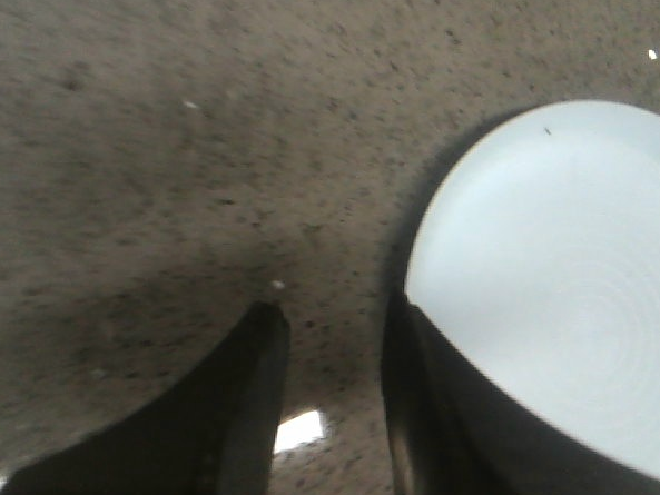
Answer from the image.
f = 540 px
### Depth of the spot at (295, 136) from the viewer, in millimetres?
The camera sees the spot at (295, 136) at a depth of 201 millimetres.

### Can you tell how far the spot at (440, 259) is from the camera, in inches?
The spot at (440, 259) lies at roughly 8.0 inches from the camera.

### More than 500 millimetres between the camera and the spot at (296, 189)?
No.

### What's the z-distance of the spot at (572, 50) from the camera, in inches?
In camera coordinates, the spot at (572, 50) has a depth of 9.4 inches.

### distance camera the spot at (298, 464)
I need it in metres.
The depth of the spot at (298, 464) is 0.190 metres.

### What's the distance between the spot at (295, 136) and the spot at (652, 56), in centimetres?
Straight-line distance, the spot at (295, 136) to the spot at (652, 56): 18.1 centimetres.

